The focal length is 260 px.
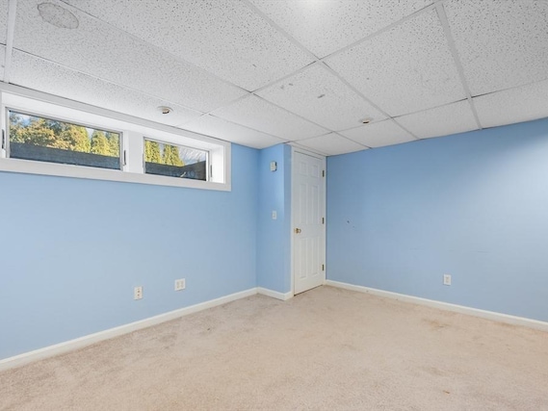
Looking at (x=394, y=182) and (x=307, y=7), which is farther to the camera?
(x=394, y=182)

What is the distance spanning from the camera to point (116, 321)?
2.57 m

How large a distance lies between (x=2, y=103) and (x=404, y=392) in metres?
3.69

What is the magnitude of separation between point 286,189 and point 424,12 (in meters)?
2.57

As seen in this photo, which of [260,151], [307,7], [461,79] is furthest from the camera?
[260,151]

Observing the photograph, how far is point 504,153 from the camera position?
2.74 meters

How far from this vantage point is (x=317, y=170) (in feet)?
13.8

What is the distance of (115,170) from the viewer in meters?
2.59

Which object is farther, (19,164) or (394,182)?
(394,182)

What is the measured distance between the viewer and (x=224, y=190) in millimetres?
3474

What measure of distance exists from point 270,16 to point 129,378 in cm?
247

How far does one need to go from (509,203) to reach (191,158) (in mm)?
3763

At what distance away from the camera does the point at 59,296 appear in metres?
2.27

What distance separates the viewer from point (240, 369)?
1980 mm

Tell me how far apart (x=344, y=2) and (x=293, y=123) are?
1.61 metres

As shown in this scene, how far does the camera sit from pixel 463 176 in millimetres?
3016

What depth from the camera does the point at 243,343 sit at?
2.38 metres

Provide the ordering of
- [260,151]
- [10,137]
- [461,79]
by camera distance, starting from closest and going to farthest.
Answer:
[461,79]
[10,137]
[260,151]

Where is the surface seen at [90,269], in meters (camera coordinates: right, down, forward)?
(-1.66, 0.59, 2.43)

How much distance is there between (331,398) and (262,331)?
1.08m

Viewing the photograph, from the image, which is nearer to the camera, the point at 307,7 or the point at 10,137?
the point at 307,7

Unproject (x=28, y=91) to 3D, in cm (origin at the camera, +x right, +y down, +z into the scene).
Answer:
(-193, -90, 213)

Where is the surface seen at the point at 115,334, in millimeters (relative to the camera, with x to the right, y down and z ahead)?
(-1506, 1231, 2542)
